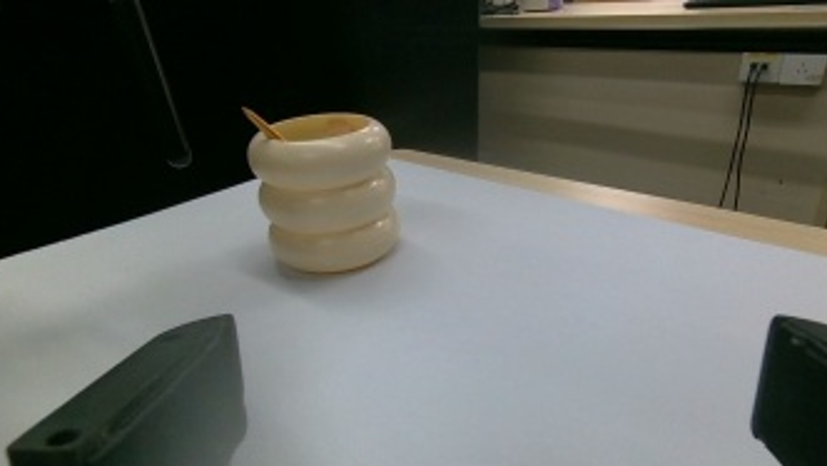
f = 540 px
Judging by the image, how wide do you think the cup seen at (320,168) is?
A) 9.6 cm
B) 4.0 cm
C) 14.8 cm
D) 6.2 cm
A)
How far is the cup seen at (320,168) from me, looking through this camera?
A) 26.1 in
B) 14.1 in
B)
